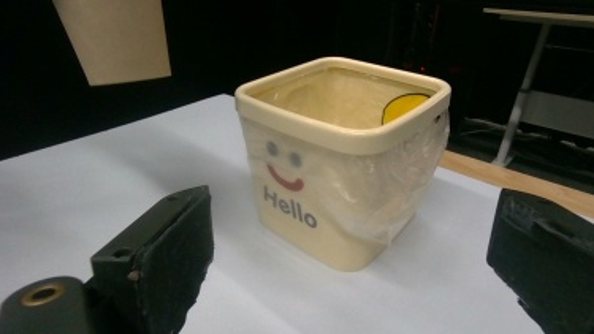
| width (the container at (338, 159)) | 16.8 centimetres. |
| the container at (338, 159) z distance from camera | 25.4 centimetres. |
